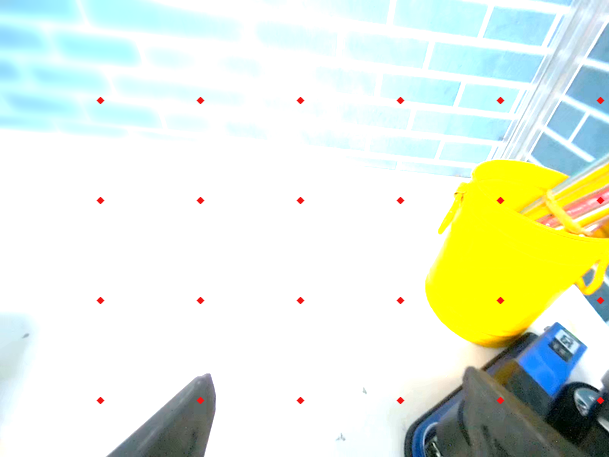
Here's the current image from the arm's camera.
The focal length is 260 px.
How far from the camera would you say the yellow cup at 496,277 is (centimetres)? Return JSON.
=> {"result_cm": 17.5}
